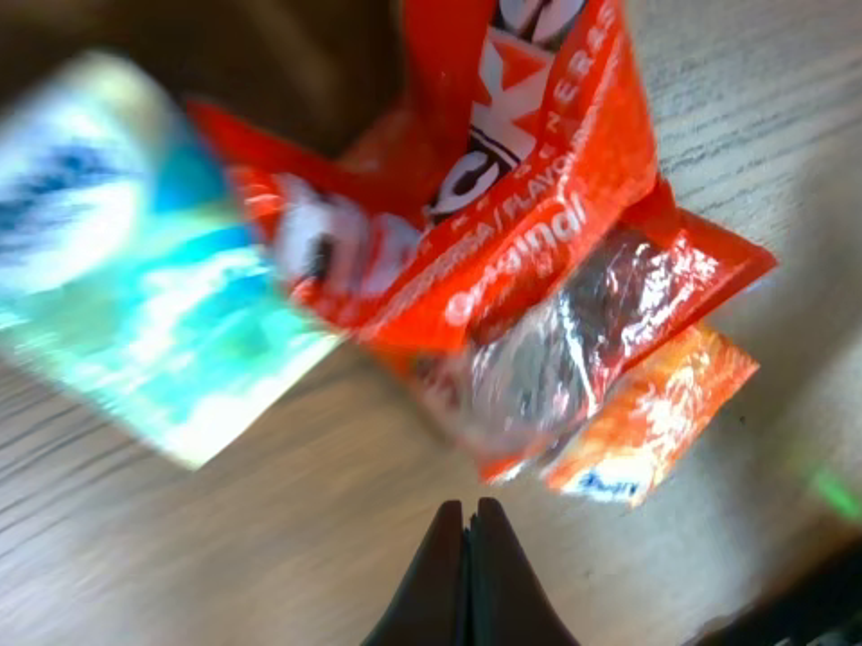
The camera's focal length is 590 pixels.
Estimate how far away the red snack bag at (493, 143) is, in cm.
10.5
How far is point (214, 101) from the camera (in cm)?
12.4
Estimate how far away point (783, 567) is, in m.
0.360
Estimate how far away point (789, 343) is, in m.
0.246
